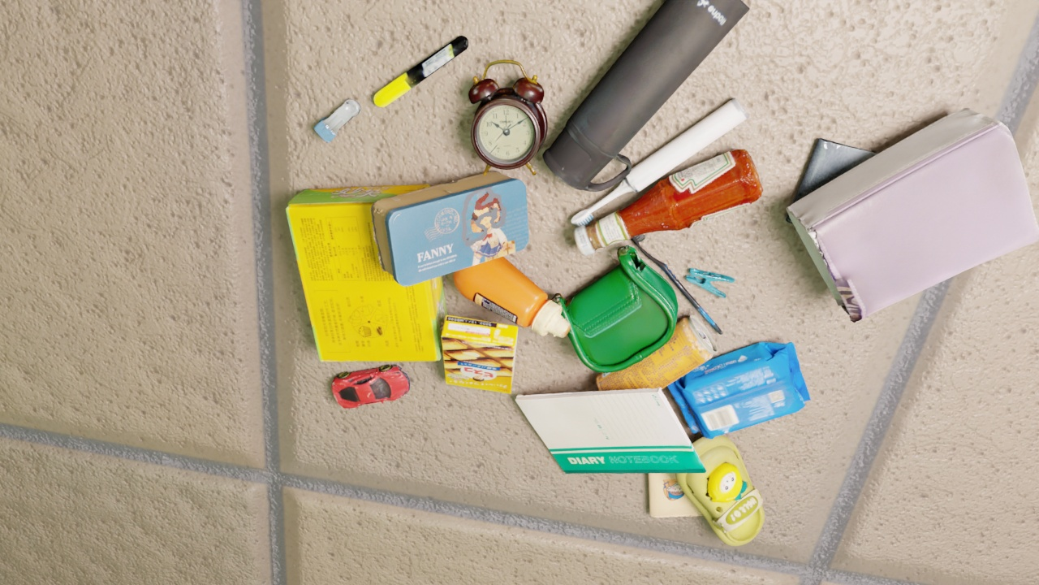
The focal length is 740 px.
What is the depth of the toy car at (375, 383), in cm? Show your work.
Edges: (332, 392), (408, 378)
Physical size parallel to the image plane ≈ 10.5 cm
Apparent size = √((408 − 332)² + (392 − 378)²) = 77 px
Depth = focal length × physical size / apparent size = 740 × 10.5 / 77 = 100.9 cm
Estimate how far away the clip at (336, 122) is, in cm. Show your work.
Edges: (319, 137), (355, 100)
Physical size parallel to the image plane ≈ 5.8 cm
Apparent size = √((355 − 319)² + (137 − 100)²) = 52 px
Depth = focal length × physical size / apparent size = 740 × 5.8 / 52 = 82.5 cm
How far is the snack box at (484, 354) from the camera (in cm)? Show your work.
Edges: (441, 347), (514, 358)
Physical size parallel to the image plane ≈ 9.1 cm
Apparent size = √((514 − 441)² + (358 − 347)²) = 74 px
Depth = focal length × physical size / apparent size = 740 × 9.1 / 74 = 91.0 cm
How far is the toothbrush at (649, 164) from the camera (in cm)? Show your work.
Edges: (572, 224), (742, 106)
Physical size parallel to the image plane ≈ 22.6 cm
Apparent size = √((742 − 572)² + (224 − 106)²) = 207 px
Depth = focal length × physical size / apparent size = 740 × 22.6 / 207 = 80.8 cm
